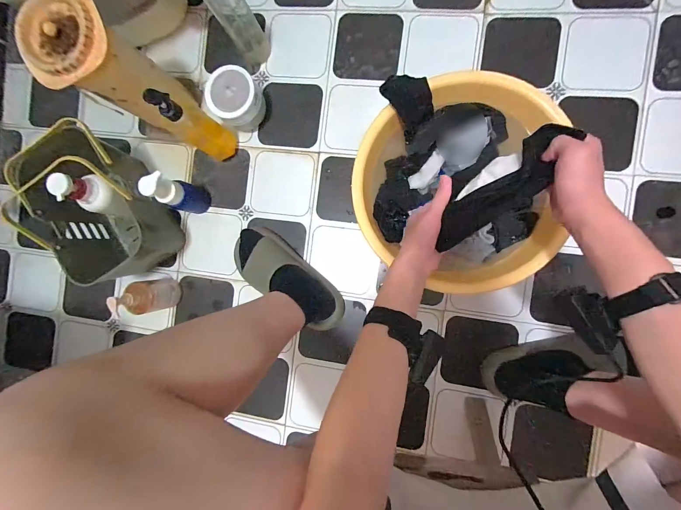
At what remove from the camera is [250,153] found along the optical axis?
67.2cm

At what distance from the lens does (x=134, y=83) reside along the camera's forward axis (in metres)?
0.52

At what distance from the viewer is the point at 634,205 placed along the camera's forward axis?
56.1 cm

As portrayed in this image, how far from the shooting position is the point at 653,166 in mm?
554

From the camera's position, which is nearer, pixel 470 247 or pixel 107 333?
pixel 470 247

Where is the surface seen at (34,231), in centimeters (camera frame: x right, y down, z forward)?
(-53.8, -4.1, 53.4)

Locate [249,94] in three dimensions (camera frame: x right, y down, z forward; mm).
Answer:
(-175, -307, 583)

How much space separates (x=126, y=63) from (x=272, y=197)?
1.080 feet

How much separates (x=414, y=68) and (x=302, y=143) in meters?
0.28

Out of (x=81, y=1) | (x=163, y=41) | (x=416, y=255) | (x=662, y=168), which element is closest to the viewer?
(x=416, y=255)

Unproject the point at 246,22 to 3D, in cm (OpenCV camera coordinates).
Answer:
(-17.9, -44.1, 57.7)

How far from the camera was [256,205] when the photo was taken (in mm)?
677

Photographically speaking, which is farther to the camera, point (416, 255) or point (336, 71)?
point (336, 71)

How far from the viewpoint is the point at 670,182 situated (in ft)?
1.79

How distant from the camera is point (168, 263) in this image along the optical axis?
0.70m

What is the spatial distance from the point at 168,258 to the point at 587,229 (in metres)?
0.76

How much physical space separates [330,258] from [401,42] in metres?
0.47

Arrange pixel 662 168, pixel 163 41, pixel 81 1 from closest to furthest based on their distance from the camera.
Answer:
1. pixel 81 1
2. pixel 662 168
3. pixel 163 41

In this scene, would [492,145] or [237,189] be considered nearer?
[492,145]

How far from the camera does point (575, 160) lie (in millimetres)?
318

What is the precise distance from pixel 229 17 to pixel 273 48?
4.92 inches

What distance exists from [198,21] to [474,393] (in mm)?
1026

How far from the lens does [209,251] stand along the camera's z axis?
0.69 metres
